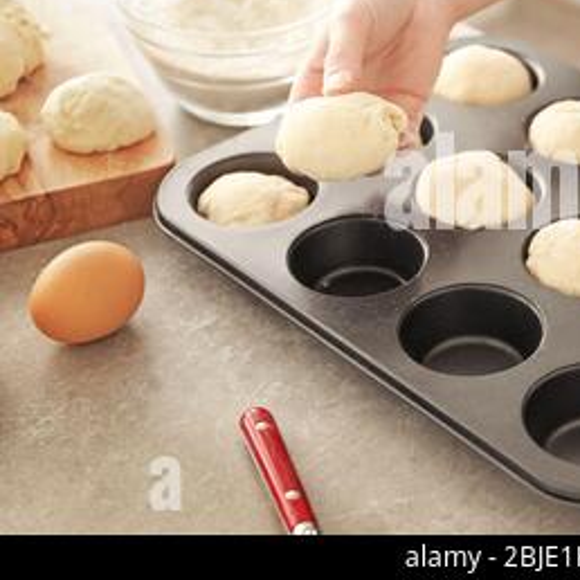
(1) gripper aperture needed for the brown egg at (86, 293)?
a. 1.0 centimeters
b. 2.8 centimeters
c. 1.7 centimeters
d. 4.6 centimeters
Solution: d
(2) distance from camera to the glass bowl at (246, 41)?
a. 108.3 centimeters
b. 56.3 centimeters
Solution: a
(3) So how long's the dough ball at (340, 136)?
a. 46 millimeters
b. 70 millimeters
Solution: b
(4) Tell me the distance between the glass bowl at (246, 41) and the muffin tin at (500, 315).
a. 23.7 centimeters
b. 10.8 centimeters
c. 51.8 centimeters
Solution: a
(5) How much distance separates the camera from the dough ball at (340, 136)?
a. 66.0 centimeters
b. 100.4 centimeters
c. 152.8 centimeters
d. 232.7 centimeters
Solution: b
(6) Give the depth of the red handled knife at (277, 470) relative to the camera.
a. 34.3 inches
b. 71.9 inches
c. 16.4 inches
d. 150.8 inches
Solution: a
